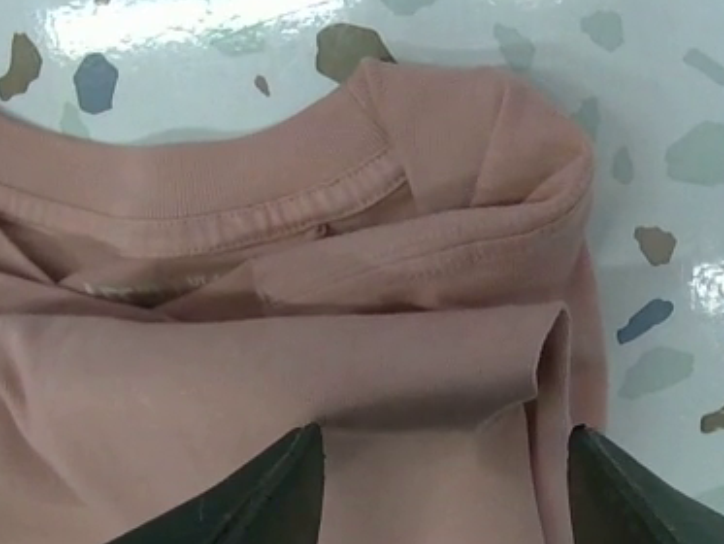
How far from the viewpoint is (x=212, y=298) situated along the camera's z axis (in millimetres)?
212

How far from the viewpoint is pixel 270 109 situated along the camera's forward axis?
20.0 cm

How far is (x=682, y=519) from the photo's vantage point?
89mm

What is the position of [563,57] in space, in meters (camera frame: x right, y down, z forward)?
(0.046, -0.048, 0.175)

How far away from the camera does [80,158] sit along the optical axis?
0.716ft

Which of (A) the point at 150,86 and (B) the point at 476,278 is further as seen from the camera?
(A) the point at 150,86

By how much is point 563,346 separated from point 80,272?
5.43 inches

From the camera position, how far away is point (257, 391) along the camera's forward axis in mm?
165

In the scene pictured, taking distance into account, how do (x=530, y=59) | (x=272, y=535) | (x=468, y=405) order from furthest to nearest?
(x=530, y=59)
(x=468, y=405)
(x=272, y=535)

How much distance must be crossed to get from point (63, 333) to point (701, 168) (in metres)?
0.15

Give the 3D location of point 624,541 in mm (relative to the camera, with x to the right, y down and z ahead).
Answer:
(34, 35, 95)

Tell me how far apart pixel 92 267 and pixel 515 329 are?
128 millimetres

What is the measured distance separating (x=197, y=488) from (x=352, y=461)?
0.04 meters

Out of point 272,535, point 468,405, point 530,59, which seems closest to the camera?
point 272,535

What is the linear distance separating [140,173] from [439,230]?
0.09m

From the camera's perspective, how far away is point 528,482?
0.572ft

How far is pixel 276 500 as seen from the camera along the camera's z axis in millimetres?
107

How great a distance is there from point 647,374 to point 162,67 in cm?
14.6

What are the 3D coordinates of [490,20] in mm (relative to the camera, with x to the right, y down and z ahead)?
(29, -57, 177)

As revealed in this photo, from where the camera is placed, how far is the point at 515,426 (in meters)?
0.17

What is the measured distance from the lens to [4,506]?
0.21 m

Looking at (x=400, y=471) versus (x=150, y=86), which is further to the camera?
(x=150, y=86)

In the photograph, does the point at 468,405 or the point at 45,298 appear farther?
the point at 45,298
